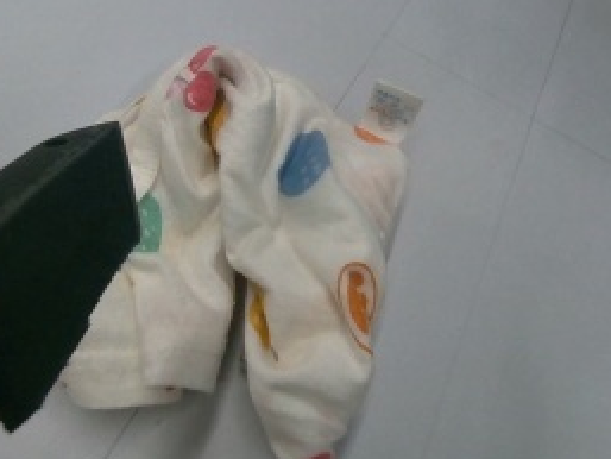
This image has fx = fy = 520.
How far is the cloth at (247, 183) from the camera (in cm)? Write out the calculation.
Physical size ≈ 10.6 cm
Edge pixels: (210, 390), (268, 67)
Size in pixels = √((268 − 210)² + (390 − 67)²) = 328 px
Depth = focal length × physical size / size in pixels = 520 × 10.6 / 328 = 16.8 cm
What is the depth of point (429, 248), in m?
0.22
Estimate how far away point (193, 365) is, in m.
0.14
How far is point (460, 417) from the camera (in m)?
0.19
